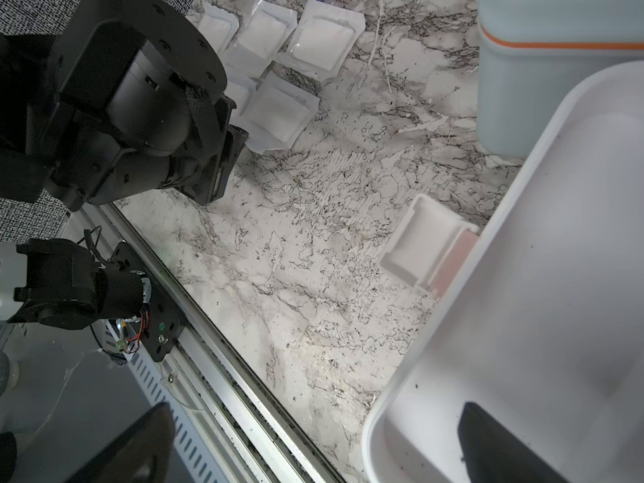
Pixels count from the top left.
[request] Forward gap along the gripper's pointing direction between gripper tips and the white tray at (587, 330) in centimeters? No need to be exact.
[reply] 5 cm
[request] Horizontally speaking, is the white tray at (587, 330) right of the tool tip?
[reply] yes
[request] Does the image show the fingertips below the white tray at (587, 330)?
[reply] yes
